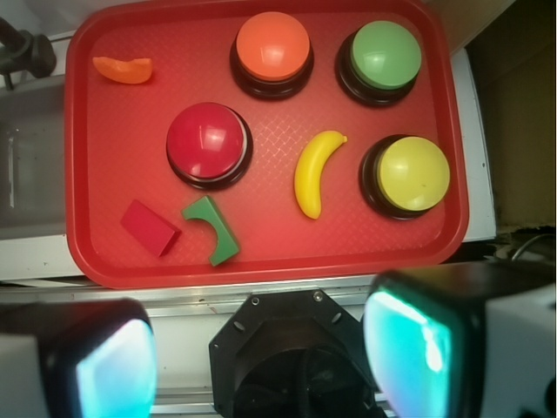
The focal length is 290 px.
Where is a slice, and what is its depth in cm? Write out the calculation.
Location: (124, 68)
Edges: (96, 70), (152, 72)
Size in pixels = sqrt((152 - 96)^2 + (72 - 70)^2) = 56 px
Physical size: about 5.8 cm
Distance = focal length * physical size / size in pixels = 290 * 5.8 / 56 = 30.0 cm
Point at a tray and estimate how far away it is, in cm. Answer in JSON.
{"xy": [260, 257], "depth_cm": 29.4}
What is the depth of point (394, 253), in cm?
29.1
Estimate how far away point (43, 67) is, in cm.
30.1
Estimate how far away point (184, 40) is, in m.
0.304
